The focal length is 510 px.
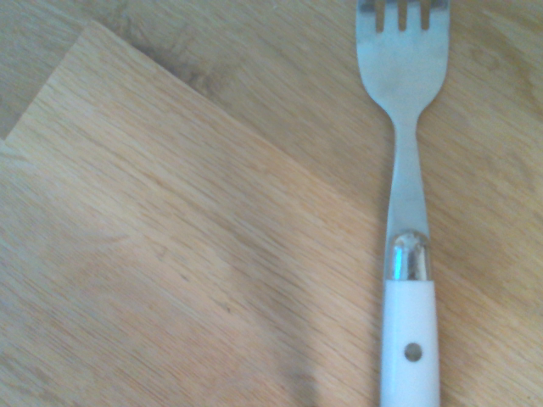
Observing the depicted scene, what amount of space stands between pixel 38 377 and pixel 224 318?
61 mm

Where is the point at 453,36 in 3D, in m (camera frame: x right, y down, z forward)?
(0.053, -0.048, 0.153)

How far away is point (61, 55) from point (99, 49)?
13mm

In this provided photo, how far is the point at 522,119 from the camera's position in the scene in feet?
0.488

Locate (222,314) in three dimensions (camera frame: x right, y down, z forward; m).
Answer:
(-0.015, 0.035, 0.154)

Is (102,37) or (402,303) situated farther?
(102,37)

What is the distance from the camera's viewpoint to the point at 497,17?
0.498ft

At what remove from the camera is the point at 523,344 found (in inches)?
5.68

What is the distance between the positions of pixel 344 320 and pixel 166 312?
2.09 inches

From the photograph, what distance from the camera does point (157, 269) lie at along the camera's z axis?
0.158 m

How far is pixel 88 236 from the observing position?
0.161m

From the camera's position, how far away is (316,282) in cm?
15.2

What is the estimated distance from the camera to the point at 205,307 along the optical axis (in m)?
0.155

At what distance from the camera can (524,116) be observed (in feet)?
0.488

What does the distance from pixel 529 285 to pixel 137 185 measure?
11.8 cm

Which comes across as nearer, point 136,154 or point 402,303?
point 402,303

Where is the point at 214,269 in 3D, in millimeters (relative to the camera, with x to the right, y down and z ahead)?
(-18, 21, 156)

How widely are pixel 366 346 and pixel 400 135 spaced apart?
6.2 cm

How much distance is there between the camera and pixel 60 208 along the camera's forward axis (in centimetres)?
16.3

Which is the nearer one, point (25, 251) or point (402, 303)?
point (402, 303)
